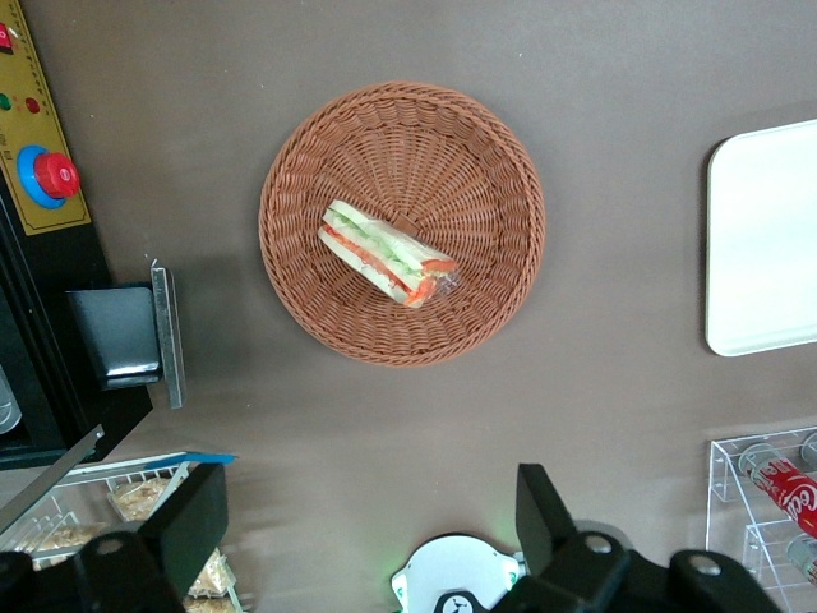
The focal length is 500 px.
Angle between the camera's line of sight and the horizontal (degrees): 71 deg
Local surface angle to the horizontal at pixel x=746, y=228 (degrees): 1 deg
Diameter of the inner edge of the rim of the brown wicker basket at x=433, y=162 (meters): 0.273 meters
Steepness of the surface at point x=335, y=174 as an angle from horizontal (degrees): 3 deg
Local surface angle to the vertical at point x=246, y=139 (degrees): 90 deg
